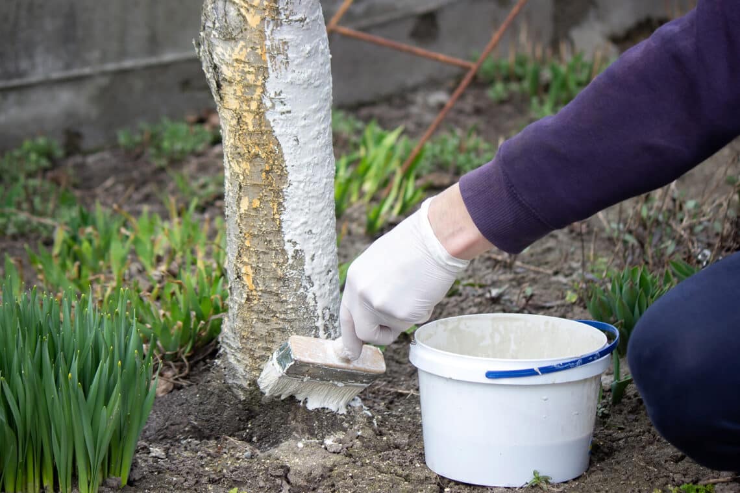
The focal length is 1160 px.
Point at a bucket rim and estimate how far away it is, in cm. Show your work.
Pixel: (511, 359)
Endpoints: (412, 338), (607, 343)
Apparent size = √((607 − 412)² + (343 − 338)²) = 195 px
True size ≈ 19.4 cm
Distance from the camera = focal length × true size ÷ apparent size = 1160 × 19.4 ÷ 195 = 115.4 cm
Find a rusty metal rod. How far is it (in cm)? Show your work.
Pixel: (403, 47)
Endpoints: (333, 27), (473, 65)
Apparent size = √((473 − 333)² + (65 − 27)²) = 145 px
True size ≈ 26.1 cm
Distance from the camera = focal length × true size ÷ apparent size = 1160 × 26.1 ÷ 145 = 208.8 cm
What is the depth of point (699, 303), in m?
1.069
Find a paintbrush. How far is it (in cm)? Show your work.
Pixel: (319, 372)
Endpoints: (259, 375), (384, 371)
Apparent size = √((384 − 259)² + (375 − 371)²) = 125 px
True size ≈ 13.7 cm
Distance from the camera = focal length × true size ÷ apparent size = 1160 × 13.7 ÷ 125 = 127.1 cm
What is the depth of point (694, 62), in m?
0.959
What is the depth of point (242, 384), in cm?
138.2
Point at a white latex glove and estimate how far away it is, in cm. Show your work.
Pixel: (396, 283)
Endpoints: (343, 354), (430, 199)
Apparent size = √((430 − 343)² + (354 − 199)²) = 178 px
True size ≈ 17.2 cm
Distance from the camera = focal length × true size ÷ apparent size = 1160 × 17.2 ÷ 178 = 112.1 cm
